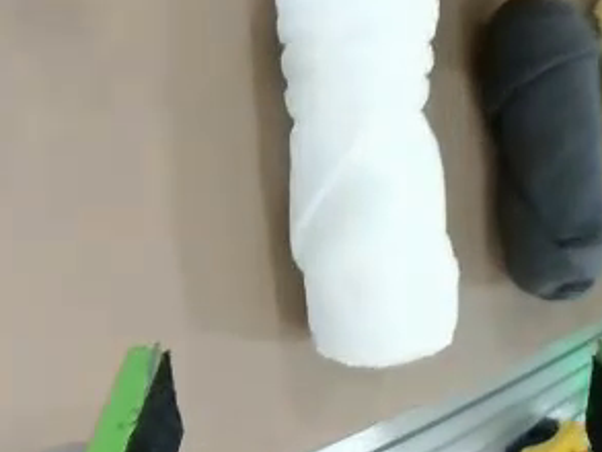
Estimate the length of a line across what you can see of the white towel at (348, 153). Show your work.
Physical size ≈ 7.6 cm
Edge pixels: (290, 158), (439, 147)
Size in the image = √((439 − 290)² + (158 − 147)²) = 149 px
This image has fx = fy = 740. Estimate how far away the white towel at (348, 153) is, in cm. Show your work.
Distance from the camera = focal length × physical size ÷ size in the image = 740 × 7.6 ÷ 149 = 37.7 cm
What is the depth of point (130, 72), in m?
0.343
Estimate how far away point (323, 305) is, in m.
0.368
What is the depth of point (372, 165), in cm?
35.6
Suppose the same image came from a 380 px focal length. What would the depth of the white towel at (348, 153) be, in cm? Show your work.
Distance from the camera = focal length × physical size ÷ size in the image = 380 × 7.6 ÷ 149 = 19.4 cm
